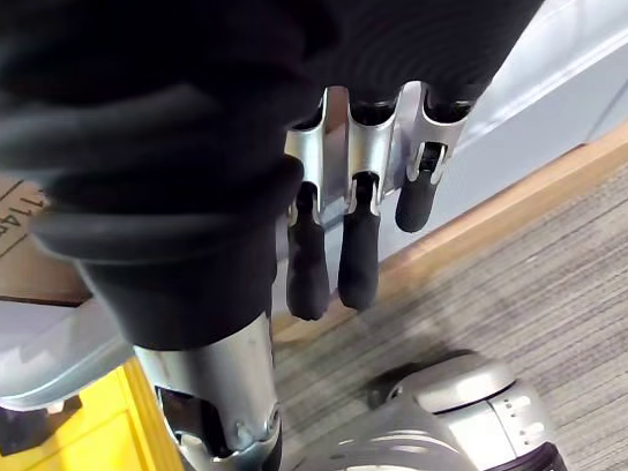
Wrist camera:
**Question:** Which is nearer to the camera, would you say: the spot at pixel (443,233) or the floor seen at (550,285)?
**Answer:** In this photo, of the spot at pixel (443,233) and the floor seen at (550,285), the one closer to the camera is the spot at pixel (443,233).

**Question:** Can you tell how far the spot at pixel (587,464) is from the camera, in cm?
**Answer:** From the viewpoint of this photo, the spot at pixel (587,464) is 45.7 centimeters away.

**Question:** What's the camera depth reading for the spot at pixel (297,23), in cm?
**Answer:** The camera is separated from the spot at pixel (297,23) by 5.0 centimeters.

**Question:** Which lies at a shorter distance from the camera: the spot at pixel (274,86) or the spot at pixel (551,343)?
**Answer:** Comparing the spot at pixel (274,86) and the spot at pixel (551,343), the smaller distance from the camera belongs to the spot at pixel (274,86).

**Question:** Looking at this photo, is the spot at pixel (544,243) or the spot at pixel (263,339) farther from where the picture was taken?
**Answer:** Of the spot at pixel (544,243) and the spot at pixel (263,339), the camera is farther from the spot at pixel (544,243).

